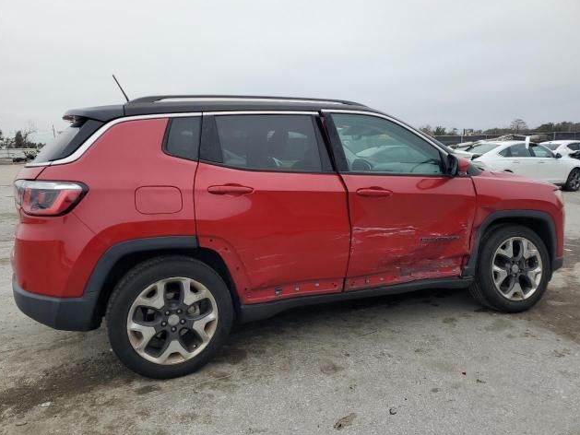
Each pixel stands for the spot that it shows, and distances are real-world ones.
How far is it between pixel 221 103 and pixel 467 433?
2495 millimetres

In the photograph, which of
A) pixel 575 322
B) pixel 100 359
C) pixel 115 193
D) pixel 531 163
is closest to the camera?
pixel 115 193

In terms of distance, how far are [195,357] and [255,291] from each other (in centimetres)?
57

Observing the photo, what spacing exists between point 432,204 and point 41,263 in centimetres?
274

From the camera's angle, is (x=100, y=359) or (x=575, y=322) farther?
(x=575, y=322)

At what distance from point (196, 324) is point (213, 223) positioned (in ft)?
2.21

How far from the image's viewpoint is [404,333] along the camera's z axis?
3.54m

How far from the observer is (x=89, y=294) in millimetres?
2687

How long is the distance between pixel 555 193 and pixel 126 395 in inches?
153

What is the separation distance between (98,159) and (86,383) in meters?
1.43

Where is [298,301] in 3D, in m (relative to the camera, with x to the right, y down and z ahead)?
(0.06, 0.60, 3.17)

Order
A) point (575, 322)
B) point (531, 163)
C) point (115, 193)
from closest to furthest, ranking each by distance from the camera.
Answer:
point (115, 193), point (575, 322), point (531, 163)

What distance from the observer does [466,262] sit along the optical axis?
12.2ft

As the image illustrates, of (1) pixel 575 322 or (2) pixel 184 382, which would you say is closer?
(2) pixel 184 382

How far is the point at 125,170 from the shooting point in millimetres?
2698

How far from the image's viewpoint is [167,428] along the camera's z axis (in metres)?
2.39

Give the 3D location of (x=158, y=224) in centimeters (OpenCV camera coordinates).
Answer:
(-81, 4, 271)

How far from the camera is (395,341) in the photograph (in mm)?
3384

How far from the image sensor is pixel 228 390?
2.74 m

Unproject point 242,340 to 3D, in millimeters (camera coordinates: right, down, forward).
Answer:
(-373, 956, 3451)

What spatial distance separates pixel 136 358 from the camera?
2.76 m

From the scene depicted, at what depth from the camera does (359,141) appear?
137 inches
